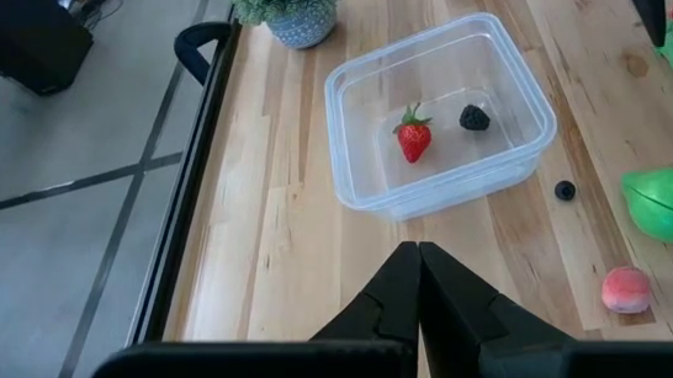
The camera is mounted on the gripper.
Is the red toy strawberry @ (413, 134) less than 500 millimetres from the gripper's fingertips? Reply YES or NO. YES
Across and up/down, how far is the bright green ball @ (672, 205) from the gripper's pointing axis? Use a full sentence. The alignment correction needed for the bright green ball @ (672, 205) in the tool frame is 163 millimetres right and 34 millimetres down.
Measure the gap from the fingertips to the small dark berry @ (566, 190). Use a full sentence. The gap from the gripper tips to the small dark berry @ (566, 190) is around 237 millimetres.
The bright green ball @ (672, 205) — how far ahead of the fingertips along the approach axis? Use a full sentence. Ignoring sideways offset, the bright green ball @ (672, 205) is ahead of the fingertips along the approach axis by 129 millimetres.
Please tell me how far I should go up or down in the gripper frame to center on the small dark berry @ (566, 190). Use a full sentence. The up/down offset of the small dark berry @ (566, 190) from the tool axis, in the gripper frame, is 47 millimetres down.
